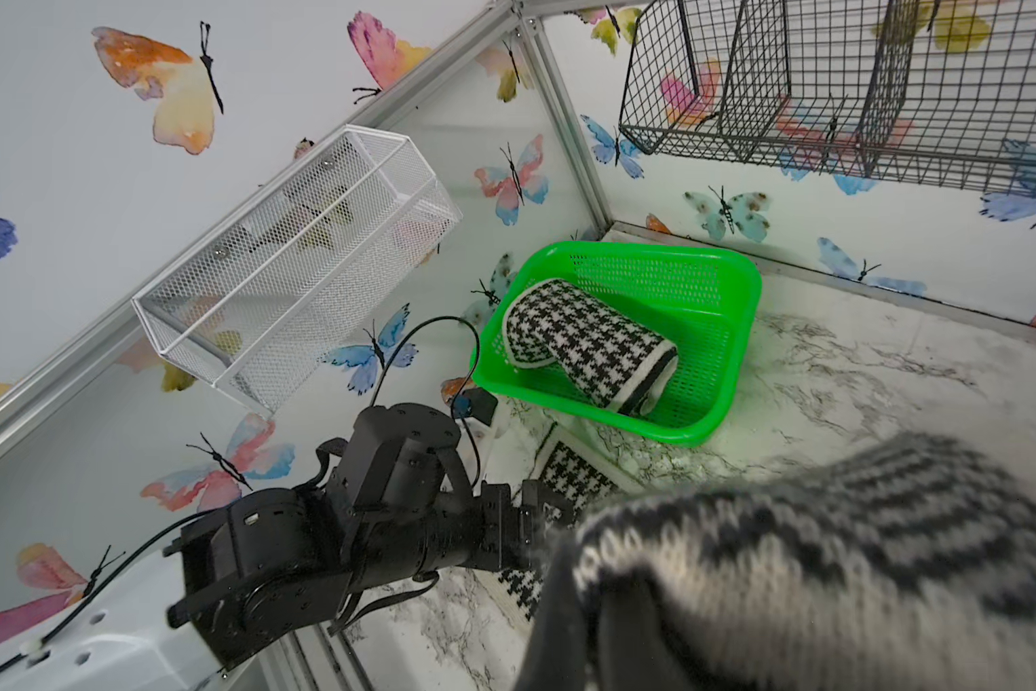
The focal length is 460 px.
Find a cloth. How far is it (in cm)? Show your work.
Location: (617, 360)
Edge pixels: (569, 378), (610, 306)
Size in pixels = √((610 - 569)² + (378 - 306)²) = 83 px
Physical size ≈ 11.3 cm
Depth = focal length · physical size / size in pixels = 460 · 11.3 / 83 = 62.6 cm
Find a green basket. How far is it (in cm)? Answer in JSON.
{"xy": [690, 292], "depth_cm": 66.9}
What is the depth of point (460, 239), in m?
0.732
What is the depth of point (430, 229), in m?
0.477
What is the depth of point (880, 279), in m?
0.621
